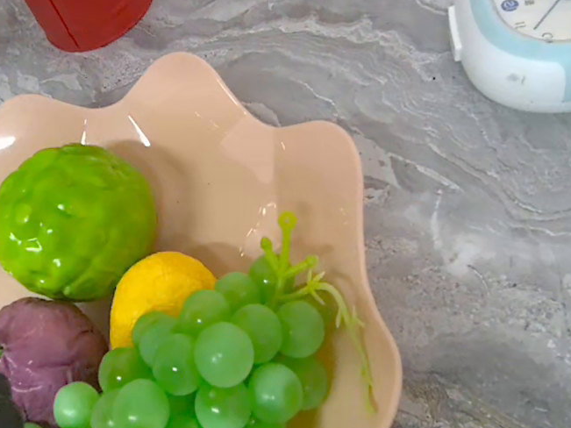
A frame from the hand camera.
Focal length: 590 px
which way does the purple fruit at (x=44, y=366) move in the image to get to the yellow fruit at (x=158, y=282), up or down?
Up
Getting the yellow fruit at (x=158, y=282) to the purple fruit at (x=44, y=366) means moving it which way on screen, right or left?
Left
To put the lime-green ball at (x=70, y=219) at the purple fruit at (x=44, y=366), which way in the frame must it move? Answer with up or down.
Down
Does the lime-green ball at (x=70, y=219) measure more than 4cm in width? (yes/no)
Yes
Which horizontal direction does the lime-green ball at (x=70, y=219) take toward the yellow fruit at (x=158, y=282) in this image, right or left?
Right
